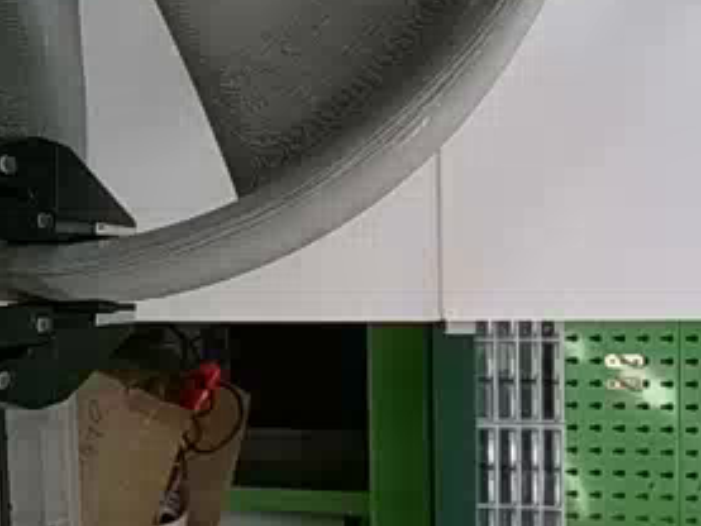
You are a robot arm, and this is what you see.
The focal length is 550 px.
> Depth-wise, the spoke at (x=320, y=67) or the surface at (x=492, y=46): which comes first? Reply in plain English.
The surface at (x=492, y=46).
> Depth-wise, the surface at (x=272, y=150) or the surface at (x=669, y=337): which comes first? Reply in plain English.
The surface at (x=272, y=150).
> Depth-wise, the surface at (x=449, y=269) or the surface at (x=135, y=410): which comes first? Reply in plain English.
The surface at (x=449, y=269).
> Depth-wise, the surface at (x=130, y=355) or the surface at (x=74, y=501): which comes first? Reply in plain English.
The surface at (x=74, y=501).
